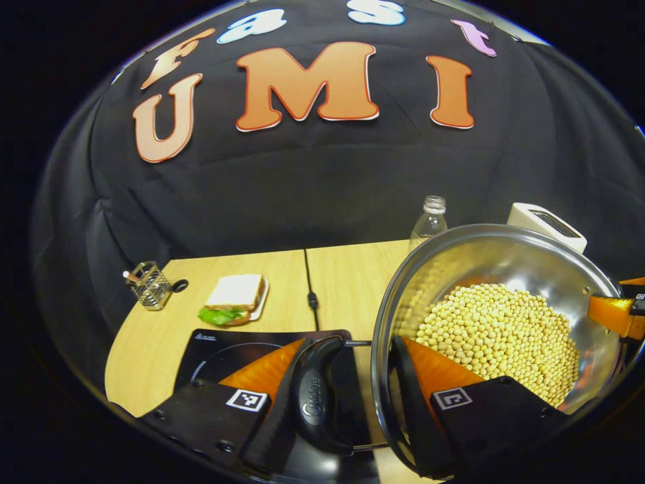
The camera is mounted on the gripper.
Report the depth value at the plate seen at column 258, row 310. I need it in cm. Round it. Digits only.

39

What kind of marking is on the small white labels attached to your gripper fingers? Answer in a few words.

Black-and-white square marker patterns

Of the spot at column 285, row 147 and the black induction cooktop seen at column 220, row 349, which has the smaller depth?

black induction cooktop seen at column 220, row 349

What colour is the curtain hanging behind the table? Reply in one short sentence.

The curtain is black.

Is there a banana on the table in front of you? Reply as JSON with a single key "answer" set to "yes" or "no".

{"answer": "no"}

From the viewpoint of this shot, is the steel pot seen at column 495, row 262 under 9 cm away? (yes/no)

no

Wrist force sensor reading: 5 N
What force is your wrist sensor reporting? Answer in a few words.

5 N

